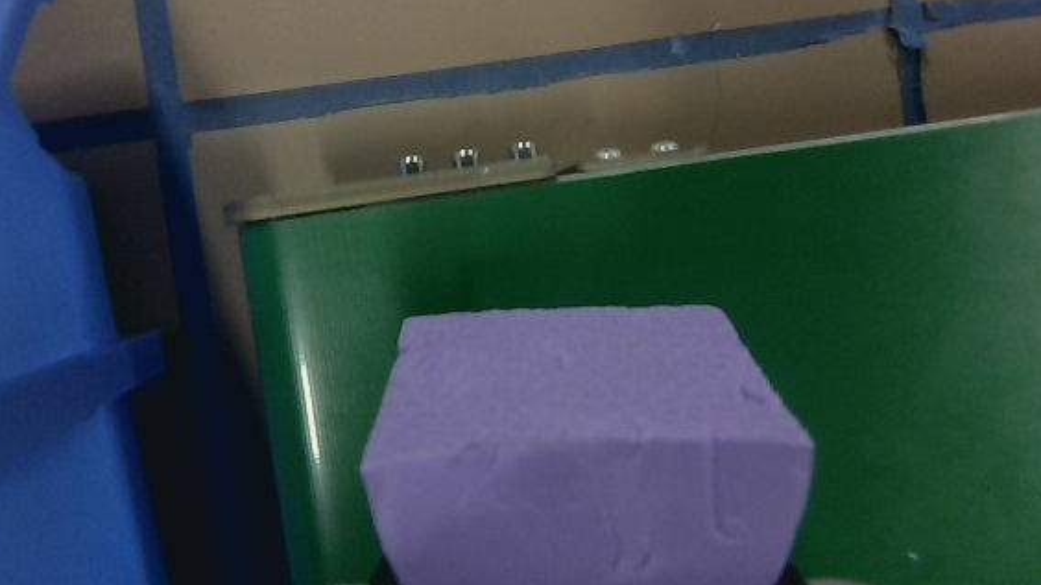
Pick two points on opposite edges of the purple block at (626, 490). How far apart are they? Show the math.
Actual size ≈ 5.9 cm
Edge pixels: (368, 490), (805, 490)
Size in pixels = 805 - 368 = 437 px
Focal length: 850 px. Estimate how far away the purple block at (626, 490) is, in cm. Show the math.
Distance = focal length × actual size / size in pixels = 850 × 5.9 / 437 = 11.5 cm
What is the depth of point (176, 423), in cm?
26.1
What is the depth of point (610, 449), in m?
0.115
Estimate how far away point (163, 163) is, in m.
0.259
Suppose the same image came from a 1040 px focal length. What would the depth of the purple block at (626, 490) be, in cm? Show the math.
Distance = focal length × actual size / size in pixels = 1040 × 5.9 / 437 = 14.0 cm
